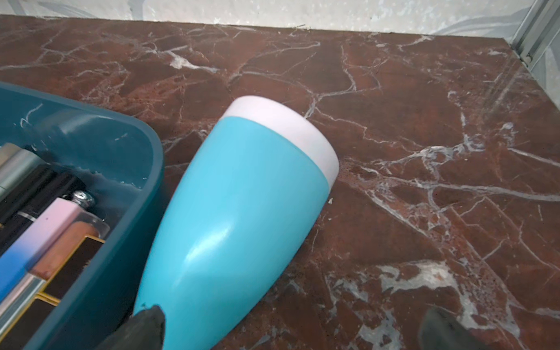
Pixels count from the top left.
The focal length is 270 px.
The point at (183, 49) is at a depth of 369 mm.
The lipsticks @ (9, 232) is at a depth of 193 mm.
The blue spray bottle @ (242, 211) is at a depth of 136 mm.
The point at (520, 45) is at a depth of 392 mm.
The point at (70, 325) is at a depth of 127 mm.
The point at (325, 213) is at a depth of 218 mm.
